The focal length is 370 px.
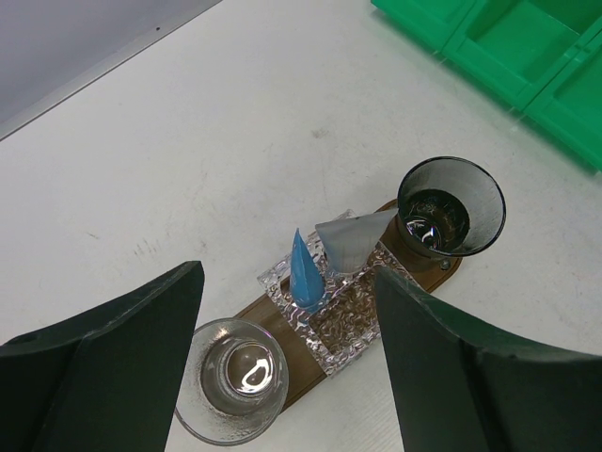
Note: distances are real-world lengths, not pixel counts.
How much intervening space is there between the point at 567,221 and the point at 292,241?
313 millimetres

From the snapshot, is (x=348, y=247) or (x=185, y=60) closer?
(x=348, y=247)

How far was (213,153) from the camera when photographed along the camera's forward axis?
45.6 centimetres

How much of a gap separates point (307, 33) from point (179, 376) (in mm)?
499

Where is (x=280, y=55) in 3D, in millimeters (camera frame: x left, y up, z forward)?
(25, 235, 495)

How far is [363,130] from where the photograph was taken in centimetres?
45.8

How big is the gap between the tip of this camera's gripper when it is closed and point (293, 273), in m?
0.099

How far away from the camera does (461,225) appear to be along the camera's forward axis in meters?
0.334

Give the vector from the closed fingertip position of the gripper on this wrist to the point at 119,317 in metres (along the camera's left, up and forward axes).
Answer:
(0.038, -0.004, -0.061)

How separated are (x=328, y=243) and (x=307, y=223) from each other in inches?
7.11

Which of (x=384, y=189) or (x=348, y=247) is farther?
(x=384, y=189)

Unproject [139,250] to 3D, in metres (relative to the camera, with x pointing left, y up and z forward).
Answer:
(0.183, -0.023, 0.422)

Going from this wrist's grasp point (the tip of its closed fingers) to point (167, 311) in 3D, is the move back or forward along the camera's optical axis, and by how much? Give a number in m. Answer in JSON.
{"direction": "back", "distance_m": 0.036}

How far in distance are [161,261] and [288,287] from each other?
18.8 centimetres

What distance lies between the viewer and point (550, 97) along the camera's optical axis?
40.9 cm

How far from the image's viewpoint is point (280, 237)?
0.421m

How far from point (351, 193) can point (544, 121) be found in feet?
0.767

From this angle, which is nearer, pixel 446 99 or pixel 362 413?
pixel 362 413

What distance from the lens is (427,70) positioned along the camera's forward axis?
48.0cm

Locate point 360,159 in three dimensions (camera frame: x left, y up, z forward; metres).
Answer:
(-0.074, 0.085, 0.446)

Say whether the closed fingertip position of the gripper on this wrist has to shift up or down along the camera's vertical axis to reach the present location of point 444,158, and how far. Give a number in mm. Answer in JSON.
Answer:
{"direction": "up", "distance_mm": 74}

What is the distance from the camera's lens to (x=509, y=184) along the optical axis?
0.430 meters

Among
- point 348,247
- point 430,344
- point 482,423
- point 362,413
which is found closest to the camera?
point 482,423

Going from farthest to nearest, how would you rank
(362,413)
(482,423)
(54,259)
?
(54,259)
(362,413)
(482,423)

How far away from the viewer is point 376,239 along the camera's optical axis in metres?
0.255

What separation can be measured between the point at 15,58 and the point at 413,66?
503 mm

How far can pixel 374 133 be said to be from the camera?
45.6 cm
